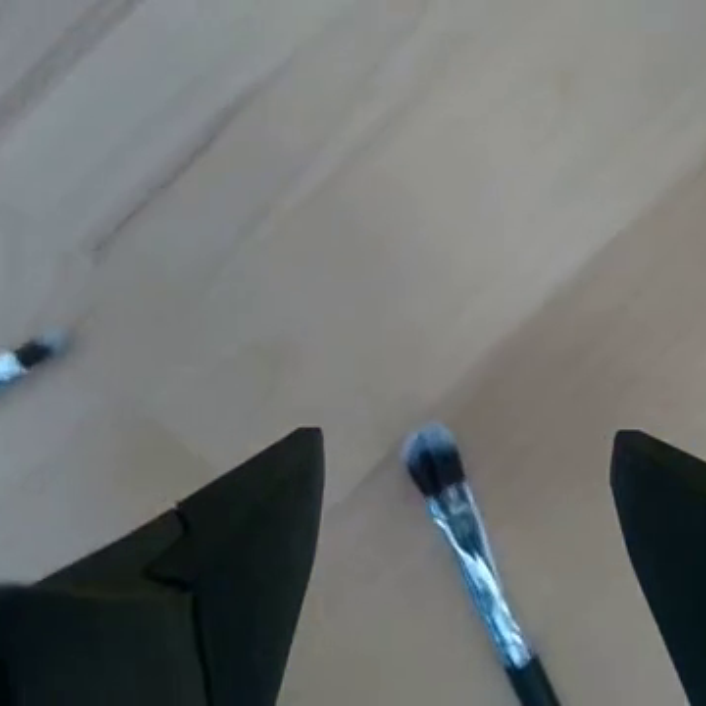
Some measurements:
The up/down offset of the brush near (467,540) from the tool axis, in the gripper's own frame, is 0.03 m down.
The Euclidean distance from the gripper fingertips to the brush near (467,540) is 0.03 m.
